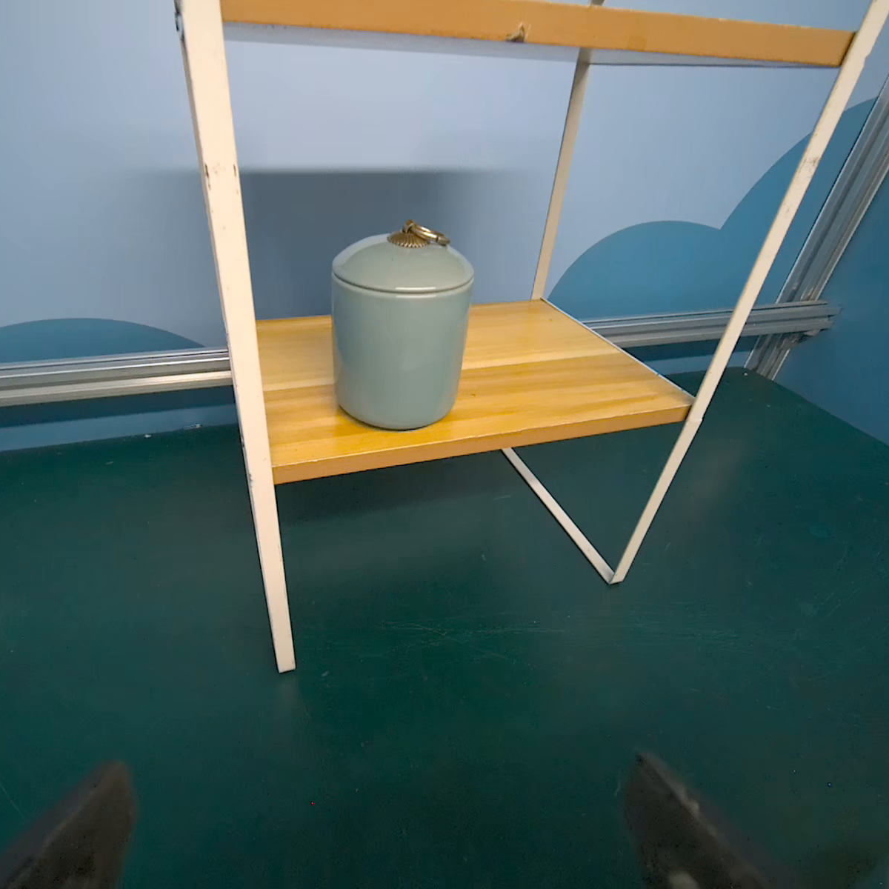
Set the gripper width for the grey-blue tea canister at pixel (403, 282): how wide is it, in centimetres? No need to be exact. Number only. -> 7
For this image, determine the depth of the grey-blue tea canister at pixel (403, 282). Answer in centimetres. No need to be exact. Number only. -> 23
